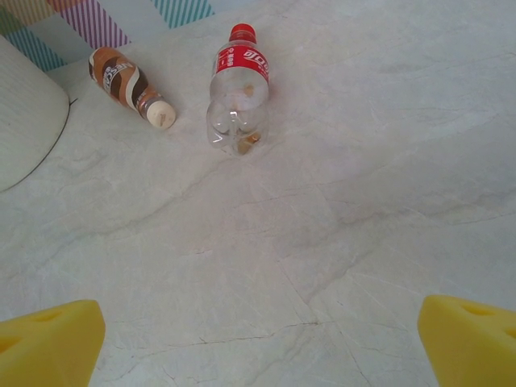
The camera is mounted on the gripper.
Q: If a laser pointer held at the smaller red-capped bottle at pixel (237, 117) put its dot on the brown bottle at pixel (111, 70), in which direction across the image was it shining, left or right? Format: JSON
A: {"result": "left"}
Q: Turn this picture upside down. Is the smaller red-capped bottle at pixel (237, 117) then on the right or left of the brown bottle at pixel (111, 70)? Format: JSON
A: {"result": "left"}
